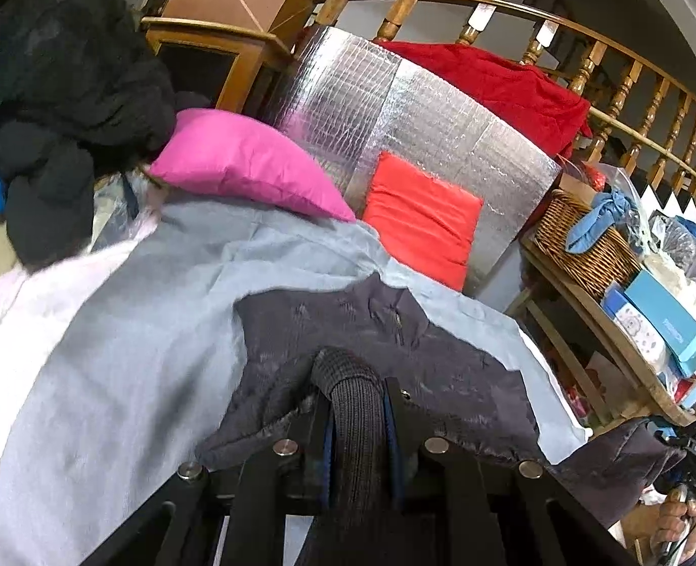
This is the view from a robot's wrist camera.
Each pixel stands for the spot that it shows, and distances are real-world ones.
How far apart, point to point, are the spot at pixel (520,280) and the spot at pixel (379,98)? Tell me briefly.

Roughly 37.9 in.

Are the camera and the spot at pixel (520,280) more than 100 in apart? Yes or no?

no

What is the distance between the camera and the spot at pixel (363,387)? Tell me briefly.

Approximately 4.3 in.

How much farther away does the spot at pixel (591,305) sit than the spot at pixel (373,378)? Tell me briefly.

Just about 23.2 in.

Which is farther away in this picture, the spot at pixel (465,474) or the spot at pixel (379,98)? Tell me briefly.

I'd go with the spot at pixel (379,98).

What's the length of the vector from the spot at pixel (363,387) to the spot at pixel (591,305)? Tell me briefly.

roughly 36.3 in

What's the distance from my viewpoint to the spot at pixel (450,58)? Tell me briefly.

Somewhere near 31.3 in.

